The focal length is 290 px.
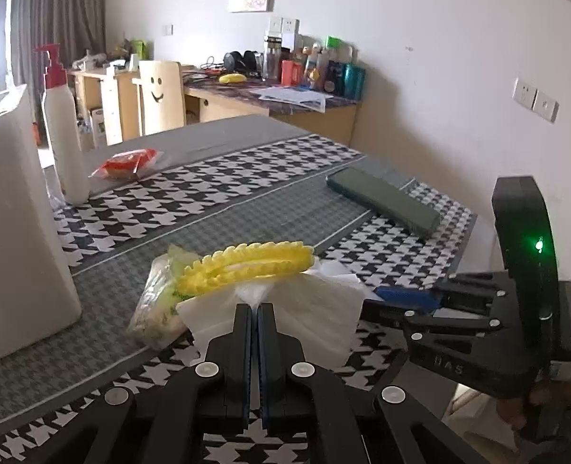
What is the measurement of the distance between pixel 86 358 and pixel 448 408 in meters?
0.26

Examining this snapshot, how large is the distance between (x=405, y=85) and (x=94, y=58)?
2.63 meters

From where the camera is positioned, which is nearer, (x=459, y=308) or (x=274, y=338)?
(x=274, y=338)

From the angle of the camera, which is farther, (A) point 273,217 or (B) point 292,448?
(A) point 273,217

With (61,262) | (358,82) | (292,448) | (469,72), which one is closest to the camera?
(292,448)

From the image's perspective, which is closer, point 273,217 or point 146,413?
point 146,413

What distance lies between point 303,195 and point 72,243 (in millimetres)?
274

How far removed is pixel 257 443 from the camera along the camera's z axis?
135mm

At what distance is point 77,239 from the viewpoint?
24.0 cm

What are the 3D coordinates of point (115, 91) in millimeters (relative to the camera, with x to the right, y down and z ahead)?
(-980, -847, 1373)

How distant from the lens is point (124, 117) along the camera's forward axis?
4.877ft

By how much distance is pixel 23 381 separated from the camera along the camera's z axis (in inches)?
4.67

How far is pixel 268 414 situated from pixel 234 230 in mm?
236

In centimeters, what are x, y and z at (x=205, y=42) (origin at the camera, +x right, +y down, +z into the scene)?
(-46.7, -120.0, 151.4)

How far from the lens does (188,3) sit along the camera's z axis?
1438mm

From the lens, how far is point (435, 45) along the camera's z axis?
2.687 feet

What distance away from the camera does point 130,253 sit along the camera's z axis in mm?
239

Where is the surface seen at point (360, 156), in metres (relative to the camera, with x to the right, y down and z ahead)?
(0.142, -0.140, 0.524)

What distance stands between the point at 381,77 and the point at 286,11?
57.8 cm

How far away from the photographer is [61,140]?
23.4cm

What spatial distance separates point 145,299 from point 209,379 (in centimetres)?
13.7

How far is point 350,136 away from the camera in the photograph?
120.0 centimetres

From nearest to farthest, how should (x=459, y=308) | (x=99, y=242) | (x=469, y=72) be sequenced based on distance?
(x=459, y=308) < (x=99, y=242) < (x=469, y=72)
